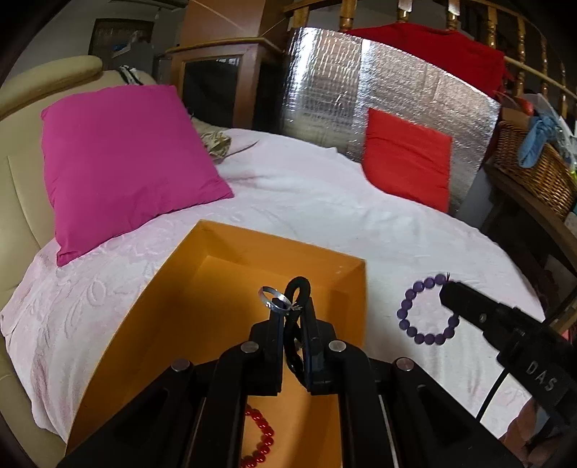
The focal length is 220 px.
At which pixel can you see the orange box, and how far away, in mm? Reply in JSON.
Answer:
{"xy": [252, 248], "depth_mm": 265}

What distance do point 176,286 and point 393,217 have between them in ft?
1.594

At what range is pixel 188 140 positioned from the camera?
397mm

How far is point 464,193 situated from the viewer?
83.2cm

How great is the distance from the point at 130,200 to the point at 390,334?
437mm

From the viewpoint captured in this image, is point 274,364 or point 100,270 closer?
point 274,364

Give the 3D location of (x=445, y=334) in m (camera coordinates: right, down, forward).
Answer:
(0.111, 0.061, 0.118)

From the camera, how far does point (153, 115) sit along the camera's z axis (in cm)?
33.2

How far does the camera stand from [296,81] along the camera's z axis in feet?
2.563

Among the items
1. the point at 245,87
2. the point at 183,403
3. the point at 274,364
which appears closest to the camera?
the point at 183,403

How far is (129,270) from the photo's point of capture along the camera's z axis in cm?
26.2

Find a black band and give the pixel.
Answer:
(298, 288)

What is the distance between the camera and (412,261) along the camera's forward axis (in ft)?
1.196

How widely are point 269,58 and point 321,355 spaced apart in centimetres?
102.4

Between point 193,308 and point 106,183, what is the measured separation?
25.8 centimetres

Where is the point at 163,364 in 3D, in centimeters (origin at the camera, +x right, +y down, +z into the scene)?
(-12.4, 11.6, 17.3)

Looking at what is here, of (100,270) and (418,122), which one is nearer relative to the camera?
(100,270)

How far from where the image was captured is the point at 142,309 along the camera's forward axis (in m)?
0.169

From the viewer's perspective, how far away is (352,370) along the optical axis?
0.065m
